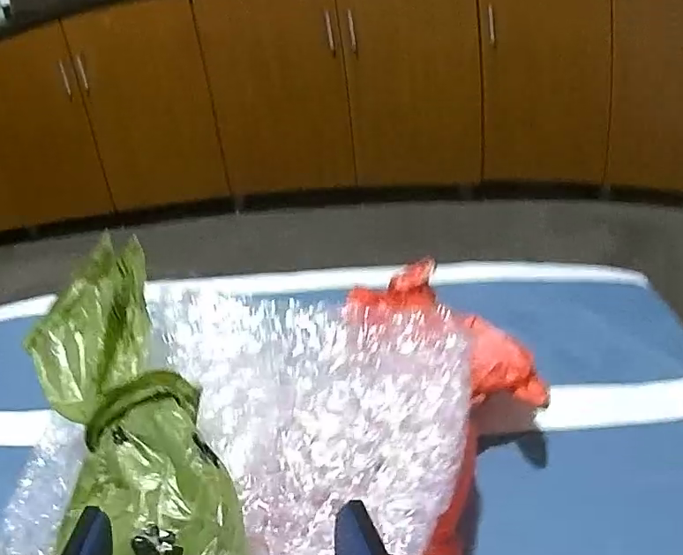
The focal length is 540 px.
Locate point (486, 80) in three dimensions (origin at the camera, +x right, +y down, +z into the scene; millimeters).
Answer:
(426, -562, 1440)

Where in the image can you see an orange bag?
[483, 354]

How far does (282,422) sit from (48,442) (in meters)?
0.111

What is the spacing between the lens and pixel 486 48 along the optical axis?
1.392 meters

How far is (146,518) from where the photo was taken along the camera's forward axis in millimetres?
119

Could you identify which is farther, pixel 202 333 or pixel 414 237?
pixel 414 237

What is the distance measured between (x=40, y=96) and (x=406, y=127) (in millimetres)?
1073

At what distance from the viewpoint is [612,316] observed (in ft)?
1.098

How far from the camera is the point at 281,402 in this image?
6.69 inches

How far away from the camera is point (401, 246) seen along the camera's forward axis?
1.431m

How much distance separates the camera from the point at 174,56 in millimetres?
1383

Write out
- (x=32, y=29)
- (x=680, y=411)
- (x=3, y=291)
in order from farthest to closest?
1. (x=3, y=291)
2. (x=32, y=29)
3. (x=680, y=411)

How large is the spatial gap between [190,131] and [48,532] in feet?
4.816

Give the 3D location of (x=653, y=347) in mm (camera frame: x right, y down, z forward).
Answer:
(203, 33, 307)

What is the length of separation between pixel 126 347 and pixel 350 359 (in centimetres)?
7.7

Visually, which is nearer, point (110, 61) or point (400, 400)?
point (400, 400)

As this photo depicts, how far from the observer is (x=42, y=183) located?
5.085ft

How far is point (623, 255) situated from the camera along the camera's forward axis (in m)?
1.364
